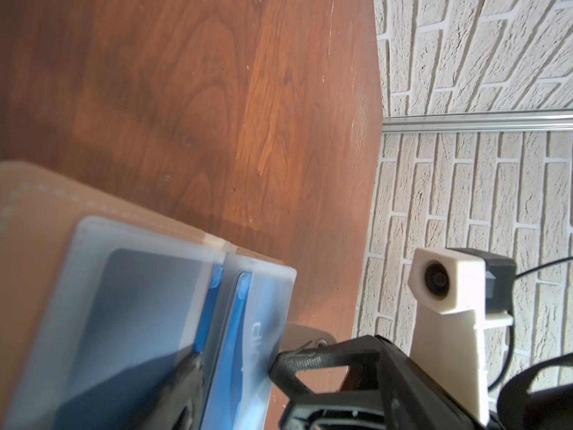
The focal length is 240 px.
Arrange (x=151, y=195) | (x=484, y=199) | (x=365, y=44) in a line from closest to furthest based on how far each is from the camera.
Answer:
(x=151, y=195) → (x=365, y=44) → (x=484, y=199)

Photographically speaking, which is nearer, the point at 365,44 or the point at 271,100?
the point at 271,100

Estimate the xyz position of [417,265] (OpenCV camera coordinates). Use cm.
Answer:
(8.6, 3.2, 15.6)

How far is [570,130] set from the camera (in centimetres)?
55.0

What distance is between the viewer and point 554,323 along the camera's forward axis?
0.506m

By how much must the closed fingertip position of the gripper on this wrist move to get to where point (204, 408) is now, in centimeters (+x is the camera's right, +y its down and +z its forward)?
(-3.6, 2.1, 0.3)

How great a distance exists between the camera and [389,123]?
0.708 metres

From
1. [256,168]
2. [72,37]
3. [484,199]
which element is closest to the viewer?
[72,37]

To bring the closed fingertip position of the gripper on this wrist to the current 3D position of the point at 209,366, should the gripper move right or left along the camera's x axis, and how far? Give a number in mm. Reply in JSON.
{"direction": "left", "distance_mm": 35}

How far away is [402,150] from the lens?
706mm

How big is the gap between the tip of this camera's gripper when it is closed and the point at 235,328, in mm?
32

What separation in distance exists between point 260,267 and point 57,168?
8.7cm

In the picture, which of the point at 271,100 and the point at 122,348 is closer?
the point at 122,348

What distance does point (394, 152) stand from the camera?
2.345ft

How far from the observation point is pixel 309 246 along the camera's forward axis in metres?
0.248

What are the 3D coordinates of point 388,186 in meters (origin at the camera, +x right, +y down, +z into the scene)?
(0.302, -0.077, 0.706)

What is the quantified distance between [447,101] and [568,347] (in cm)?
57.5

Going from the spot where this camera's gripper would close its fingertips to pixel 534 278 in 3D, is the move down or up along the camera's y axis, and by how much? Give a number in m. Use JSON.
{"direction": "down", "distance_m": 0.083}

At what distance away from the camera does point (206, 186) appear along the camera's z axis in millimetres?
114

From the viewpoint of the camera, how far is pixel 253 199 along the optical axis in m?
0.149

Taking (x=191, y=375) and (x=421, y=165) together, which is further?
(x=421, y=165)

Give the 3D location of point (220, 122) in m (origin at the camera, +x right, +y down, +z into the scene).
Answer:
(-0.031, -0.041, 0.118)

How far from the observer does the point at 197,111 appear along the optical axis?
105 mm

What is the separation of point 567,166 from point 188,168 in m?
0.825

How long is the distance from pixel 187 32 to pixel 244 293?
0.106 meters

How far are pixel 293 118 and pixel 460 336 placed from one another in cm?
17.0

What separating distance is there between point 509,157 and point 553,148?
81 mm
